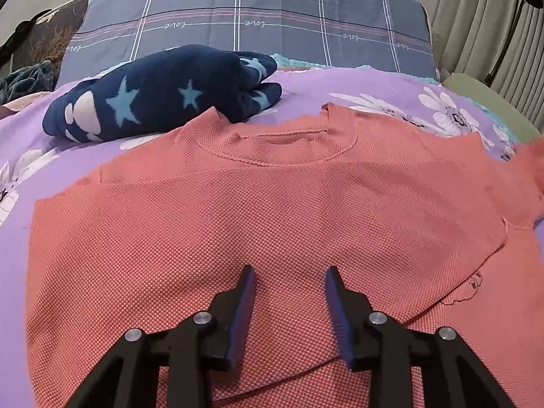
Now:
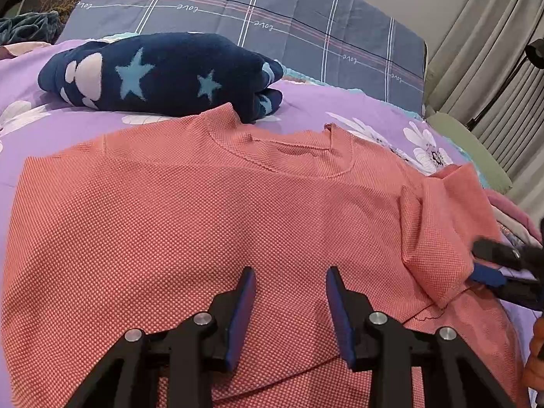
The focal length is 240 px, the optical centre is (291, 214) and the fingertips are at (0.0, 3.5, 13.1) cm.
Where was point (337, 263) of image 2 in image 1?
[340, 252]
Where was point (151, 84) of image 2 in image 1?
[141, 107]
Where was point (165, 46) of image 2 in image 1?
[146, 68]
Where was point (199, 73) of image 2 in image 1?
[180, 85]
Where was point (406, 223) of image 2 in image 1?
[425, 195]
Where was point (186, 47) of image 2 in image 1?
[164, 64]
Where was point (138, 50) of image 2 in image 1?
[122, 79]
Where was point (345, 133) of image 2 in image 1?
[344, 110]
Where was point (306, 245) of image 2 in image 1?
[301, 236]
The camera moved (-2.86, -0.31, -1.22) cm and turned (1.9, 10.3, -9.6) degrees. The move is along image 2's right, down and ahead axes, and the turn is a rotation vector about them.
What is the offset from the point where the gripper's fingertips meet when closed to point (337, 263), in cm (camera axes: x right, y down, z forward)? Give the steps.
In image 1: (340, 252)
Lens distortion: small
Without the rotation = (340, 252) rotated by (-1.9, -10.3, 9.6) degrees = (289, 263)
Shift in x = 289 - 337 = -48 px
Pixels from centre = 289 - 291 = -2 px
Depth = (focal length * move right - pixels from centre * move ahead) / shift = (240 * (-2.86) - (-2) * (-1.22)) / (-48) = (-686.4 - 2.44) / (-48) = -688.84 / (-48) = 14.4 cm
Right of the camera = (x - centre x) * depth / focal length = (337 - 291) * 14.4 / 240 = 2.8 cm
Down from the camera = (y - centre y) * depth / focal length = (263 - 214) * 14.4 / 240 = 2.9 cm
From the fingertips = (right, down, depth) - fingertips = (2.8, 2.9, 14.4) - (0.0, 3.5, 13.1) = (2.8, -0.6, 1.3) cm
Between the fingers? maybe
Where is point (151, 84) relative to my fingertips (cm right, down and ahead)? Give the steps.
In image 1: (141, 107)
Lens distortion: large, but it has little effect on this depth
Without the rotation = (141, 107) rotated by (-1.9, -10.3, 9.6) degrees = (99, 73)
Shift in x = 99 - 151 = -52 px
Pixels from centre = 99 - 291 = -192 px
Depth = (focal length * move right - pixels from centre * move ahead) / shift = (240 * (-2.86) - (-192) * (-1.22)) / (-52) = (-686.4 - 234.24) / (-52) = -920.64 / (-52) = 17.7 cm
Right of the camera: about -13.5 cm
Down from the camera: about -12.6 cm
From the fingertips = (right, down, depth) - fingertips = (-13.5, -12.6, 17.7) - (0.0, 3.5, 13.1) = (-13.5, -16.1, 4.6) cm
Between the fingers? no
